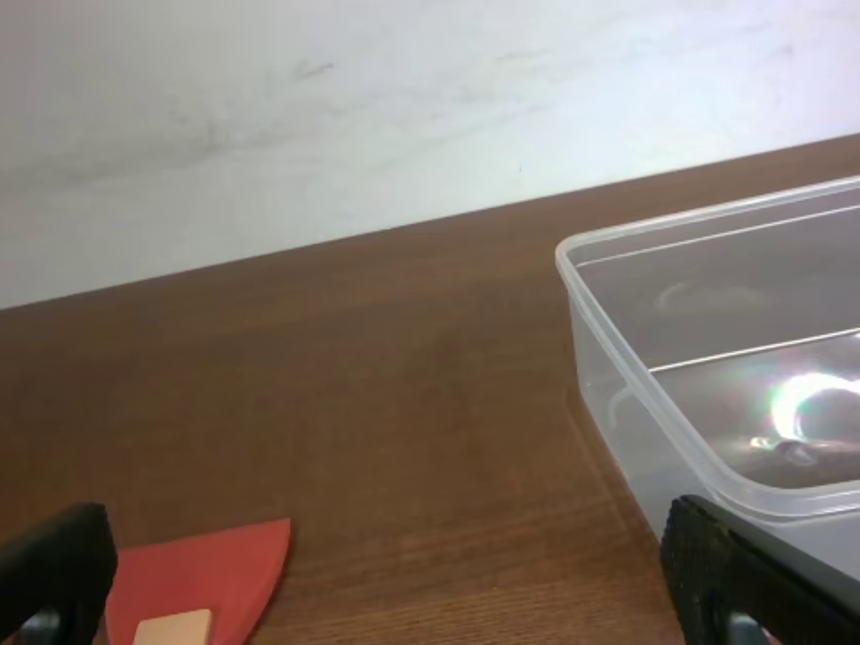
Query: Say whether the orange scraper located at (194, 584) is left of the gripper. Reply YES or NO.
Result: YES
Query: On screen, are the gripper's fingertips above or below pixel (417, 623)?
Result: The gripper's fingertips appear above pixel (417, 623) in the shot.
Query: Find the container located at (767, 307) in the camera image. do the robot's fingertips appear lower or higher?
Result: The robot's fingertips are lower in the camera image.
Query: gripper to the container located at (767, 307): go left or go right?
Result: I'm going with right.
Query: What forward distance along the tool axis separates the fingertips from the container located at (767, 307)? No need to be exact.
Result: I'd say 24cm.
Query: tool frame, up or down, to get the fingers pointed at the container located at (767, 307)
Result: It's down in the gripper's frame.
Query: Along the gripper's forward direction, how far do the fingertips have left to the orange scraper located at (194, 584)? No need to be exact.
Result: About 12cm, forward only.
